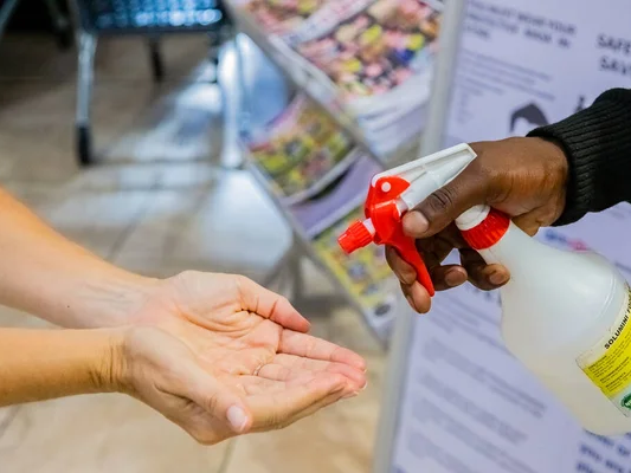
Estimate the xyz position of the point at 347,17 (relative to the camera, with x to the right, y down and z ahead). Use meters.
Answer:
(0.06, -0.38, 1.40)

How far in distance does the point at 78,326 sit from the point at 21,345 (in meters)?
0.23

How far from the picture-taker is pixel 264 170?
1.80 meters

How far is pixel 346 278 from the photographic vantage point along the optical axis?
1.52 meters

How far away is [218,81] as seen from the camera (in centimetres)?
310

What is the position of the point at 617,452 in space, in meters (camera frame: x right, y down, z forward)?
(0.37, 0.27, 0.99)

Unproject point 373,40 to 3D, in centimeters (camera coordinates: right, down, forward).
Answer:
(10, -32, 134)

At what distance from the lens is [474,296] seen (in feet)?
3.68

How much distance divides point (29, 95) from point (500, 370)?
8.63 feet

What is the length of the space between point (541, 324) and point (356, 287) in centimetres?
76

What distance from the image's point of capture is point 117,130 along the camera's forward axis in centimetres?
293

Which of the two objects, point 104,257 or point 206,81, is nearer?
point 104,257

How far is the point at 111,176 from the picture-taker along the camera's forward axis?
2.64 m

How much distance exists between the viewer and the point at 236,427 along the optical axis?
0.72 meters

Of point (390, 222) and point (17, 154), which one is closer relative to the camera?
point (390, 222)

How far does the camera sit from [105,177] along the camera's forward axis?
2.64 m

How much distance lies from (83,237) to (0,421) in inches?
27.9

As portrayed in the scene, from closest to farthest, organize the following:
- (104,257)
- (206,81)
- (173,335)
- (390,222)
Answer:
(390,222) → (173,335) → (104,257) → (206,81)

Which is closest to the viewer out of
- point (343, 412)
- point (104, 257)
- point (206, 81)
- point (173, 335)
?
point (173, 335)

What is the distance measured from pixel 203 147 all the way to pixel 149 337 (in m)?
2.07

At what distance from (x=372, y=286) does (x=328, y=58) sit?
424 millimetres

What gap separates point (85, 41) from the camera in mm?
2616

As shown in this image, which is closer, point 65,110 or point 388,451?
point 388,451
